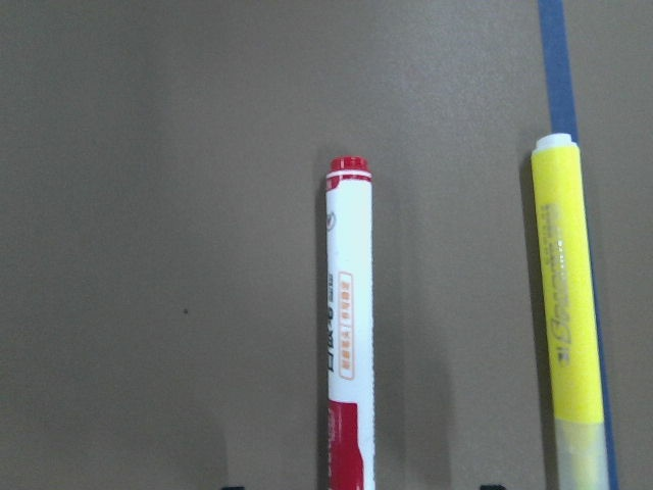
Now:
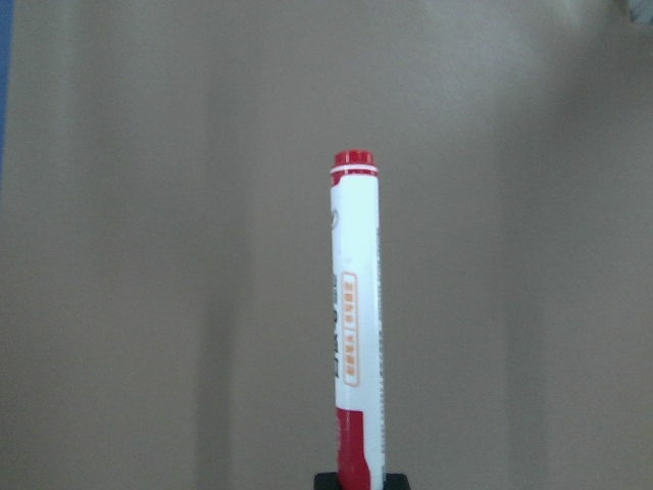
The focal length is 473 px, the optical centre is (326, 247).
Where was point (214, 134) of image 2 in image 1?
out of view
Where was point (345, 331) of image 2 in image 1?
moved
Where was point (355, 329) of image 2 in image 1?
moved
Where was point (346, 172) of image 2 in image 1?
moved
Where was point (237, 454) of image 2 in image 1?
out of view
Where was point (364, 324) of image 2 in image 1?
moved
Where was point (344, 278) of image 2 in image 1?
moved
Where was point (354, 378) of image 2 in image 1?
moved
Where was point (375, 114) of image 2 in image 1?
out of view
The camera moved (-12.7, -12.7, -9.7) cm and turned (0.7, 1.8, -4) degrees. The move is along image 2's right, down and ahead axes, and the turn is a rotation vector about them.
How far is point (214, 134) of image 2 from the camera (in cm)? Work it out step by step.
In image 1: out of view, so can't triangulate
Depth: about 27.9 cm
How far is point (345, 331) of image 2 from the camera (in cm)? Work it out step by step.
In image 1: it moved, so can't triangulate
Depth: about 13.1 cm
